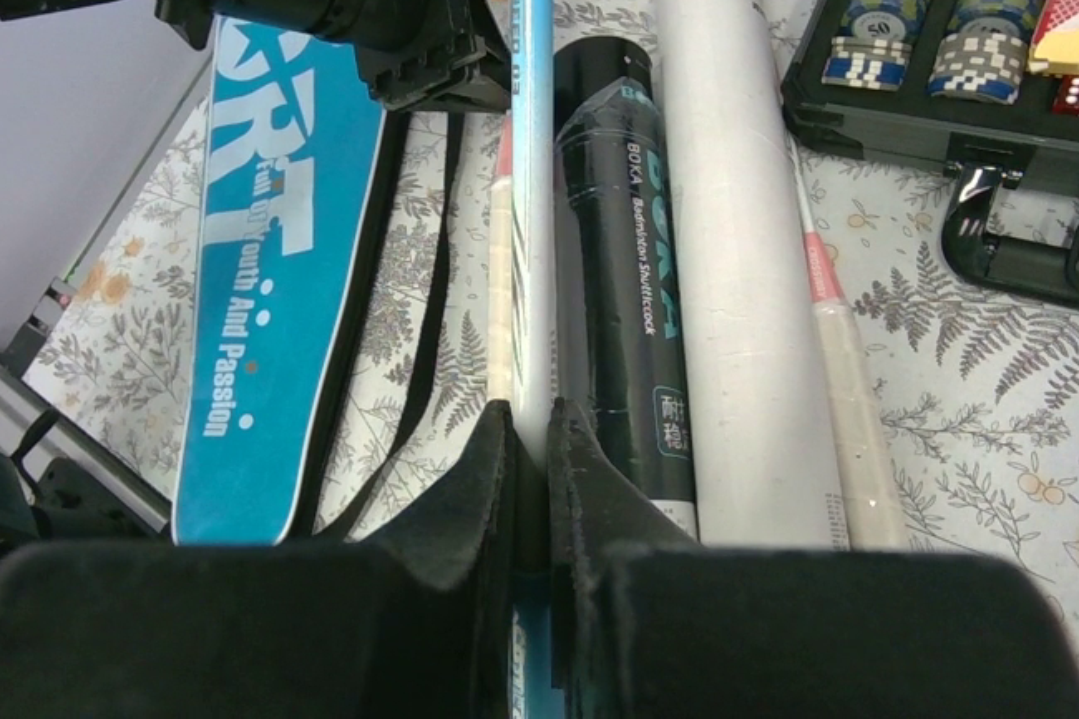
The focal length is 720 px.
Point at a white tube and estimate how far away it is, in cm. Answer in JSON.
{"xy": [762, 437], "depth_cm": 32.2}
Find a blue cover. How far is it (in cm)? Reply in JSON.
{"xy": [294, 117], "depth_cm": 57.7}
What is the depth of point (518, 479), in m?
0.100
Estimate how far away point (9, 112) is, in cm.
62.6
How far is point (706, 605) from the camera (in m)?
0.032
